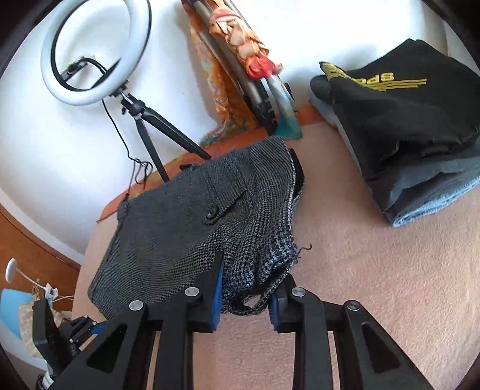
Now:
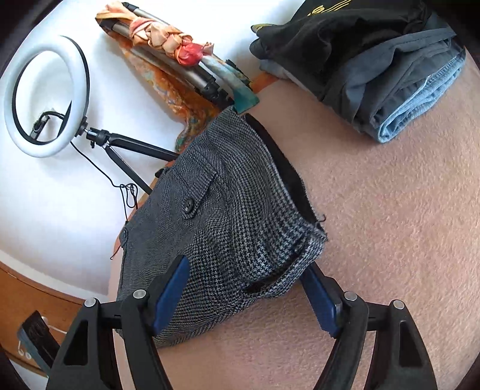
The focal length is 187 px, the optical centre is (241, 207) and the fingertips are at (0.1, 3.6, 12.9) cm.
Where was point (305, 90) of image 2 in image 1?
[353, 157]
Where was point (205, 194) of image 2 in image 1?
[230, 206]
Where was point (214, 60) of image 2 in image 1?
[278, 82]
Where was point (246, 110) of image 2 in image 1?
[288, 140]
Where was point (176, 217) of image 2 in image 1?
[194, 217]
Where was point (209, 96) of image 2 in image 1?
[259, 113]
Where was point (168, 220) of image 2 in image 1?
[184, 216]
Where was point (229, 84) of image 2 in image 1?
[281, 109]
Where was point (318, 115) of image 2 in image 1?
[354, 182]
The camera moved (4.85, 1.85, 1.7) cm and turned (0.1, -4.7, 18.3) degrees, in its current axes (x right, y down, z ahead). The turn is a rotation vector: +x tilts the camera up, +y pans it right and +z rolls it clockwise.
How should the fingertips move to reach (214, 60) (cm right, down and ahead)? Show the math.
Same point in image 1: (278, 82)
Lens distortion: too large to triangulate
Estimated depth: about 19.2 cm
Right of the camera: about -3.6 cm
Down from the camera: about -20.1 cm
From the fingertips = (right, down, depth) - fingertips = (-3.6, -20.1, 19.2) - (0.1, 3.6, 12.9) = (-3.7, -23.7, 6.3) cm
Is that point where the fingertips would close? no
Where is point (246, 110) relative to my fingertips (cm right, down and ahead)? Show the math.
Same point in image 1: (288, 140)
Lens distortion: large, but it mostly cancels out here
With the camera's turn undone = (288, 140) rotated by (-0.1, 4.7, -18.3) degrees = (280, 125)
Shift in x = 280 - 246 = 34 px
Pixels from centre = 280 - 241 = 39 px
Depth = (focal length * move right - pixels from centre * move ahead) / shift = (187 * 4.85 - 39 * 1.7) / 34 = (906.95 - 66.3) / 34 = 840.65 / 34 = 24.7 cm
Right of the camera: about 0.7 cm
Down from the camera: about -14.3 cm
From the fingertips = (right, down, depth) - fingertips = (0.7, -14.3, 24.7) - (0.1, 3.6, 12.9) = (0.6, -17.9, 11.8) cm
Is that point where the fingertips would close? no
